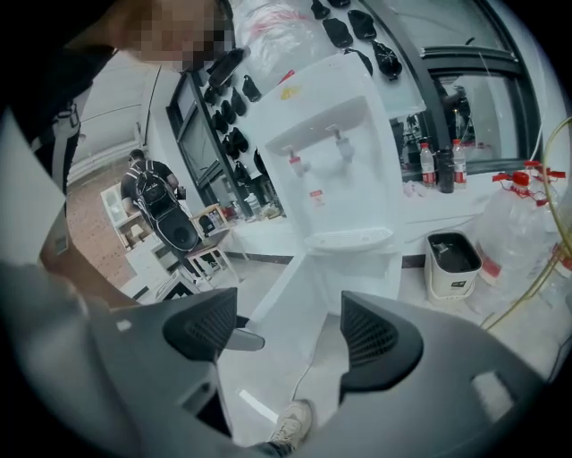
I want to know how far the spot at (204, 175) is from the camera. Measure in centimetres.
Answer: Approx. 160.1 cm
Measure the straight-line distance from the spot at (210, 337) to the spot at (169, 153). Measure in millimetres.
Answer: Approx. 2537 mm
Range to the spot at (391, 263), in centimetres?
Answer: Approx. 35.0 cm
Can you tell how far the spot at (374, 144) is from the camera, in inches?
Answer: Approx. 8.6 in
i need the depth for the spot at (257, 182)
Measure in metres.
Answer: Approx. 1.357 m
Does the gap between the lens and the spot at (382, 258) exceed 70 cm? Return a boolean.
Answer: False
